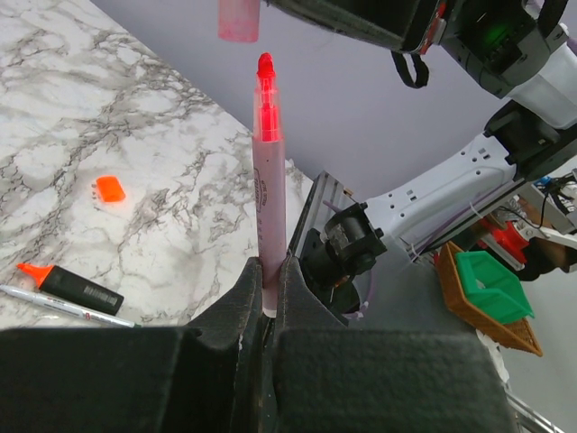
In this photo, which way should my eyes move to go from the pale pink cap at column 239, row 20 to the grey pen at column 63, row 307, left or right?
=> left
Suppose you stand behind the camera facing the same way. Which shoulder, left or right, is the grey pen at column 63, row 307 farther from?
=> right
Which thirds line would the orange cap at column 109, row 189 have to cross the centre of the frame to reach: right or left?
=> right
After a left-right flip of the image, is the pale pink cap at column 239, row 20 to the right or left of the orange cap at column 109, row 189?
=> left
